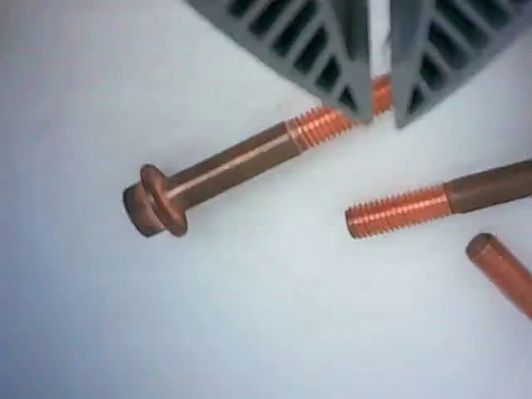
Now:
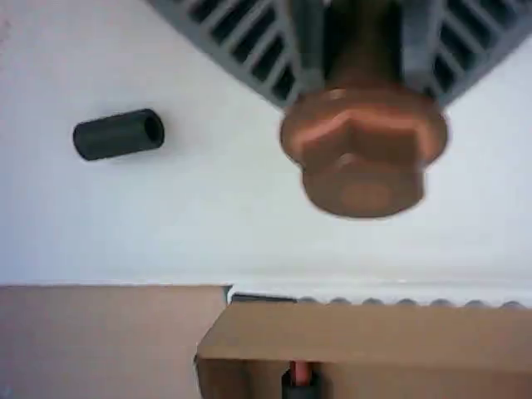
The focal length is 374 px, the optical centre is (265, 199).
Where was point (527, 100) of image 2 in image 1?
out of view
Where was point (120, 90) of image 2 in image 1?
out of view
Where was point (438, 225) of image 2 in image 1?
out of view
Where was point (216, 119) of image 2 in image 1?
out of view
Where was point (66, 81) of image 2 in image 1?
out of view
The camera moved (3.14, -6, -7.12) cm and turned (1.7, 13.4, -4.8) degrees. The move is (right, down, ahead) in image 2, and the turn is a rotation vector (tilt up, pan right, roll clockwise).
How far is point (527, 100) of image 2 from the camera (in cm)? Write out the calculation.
Same point in image 1: out of view, so can't triangulate
Estimated depth: about 22.7 cm
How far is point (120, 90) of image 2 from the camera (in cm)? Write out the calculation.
Same point in image 1: out of view, so can't triangulate
Estimated depth: about 27.6 cm
